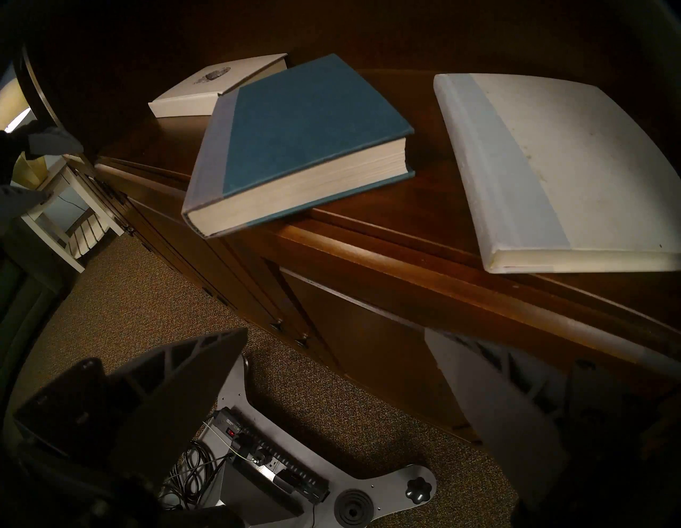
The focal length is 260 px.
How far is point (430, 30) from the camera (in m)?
0.268
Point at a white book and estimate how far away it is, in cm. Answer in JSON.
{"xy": [195, 96], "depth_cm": 35.0}
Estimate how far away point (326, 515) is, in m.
0.537
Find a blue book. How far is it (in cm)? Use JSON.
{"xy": [301, 138], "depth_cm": 18.1}
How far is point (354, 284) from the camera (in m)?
0.194
